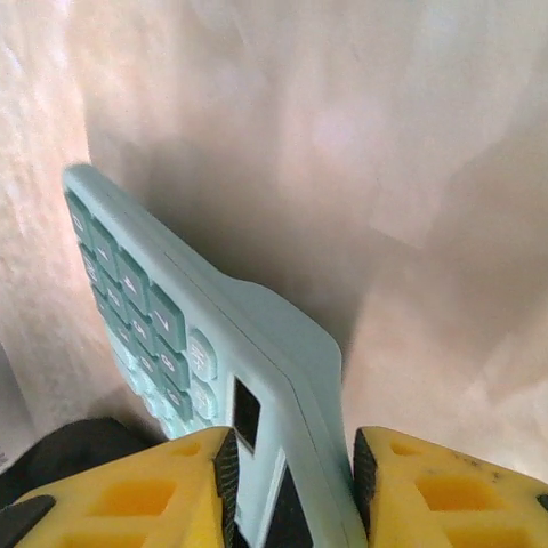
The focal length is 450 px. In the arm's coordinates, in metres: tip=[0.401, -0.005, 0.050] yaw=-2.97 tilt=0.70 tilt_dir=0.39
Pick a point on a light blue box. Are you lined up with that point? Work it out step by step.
Light blue box: pixel (214, 343)
Where the gripper would land, going straight down: (296, 448)
Offset right in the picture ~ -0.028 m
Offset up in the picture ~ 0.010 m
Picture right, in the arm's axes = (cos(yaw), sin(yaw)) = (cos(-2.97), sin(-2.97)) = (-0.985, -0.171)
Picture up, in the arm's axes = (-sin(yaw), cos(yaw)) = (0.171, -0.985)
Move = offset right * picture right + offset up * picture up = -0.028 * (-0.985, -0.171) + 0.010 * (0.171, -0.985) = (0.029, -0.005) m
New position = tip + move = (0.401, -0.005) + (0.029, -0.005) = (0.430, -0.010) m
Length of the move = sqrt(0.029**2 + (-0.005)**2) = 0.029 m
Lined up (within 0.02 m)? 0.029 >= 0.02, so no
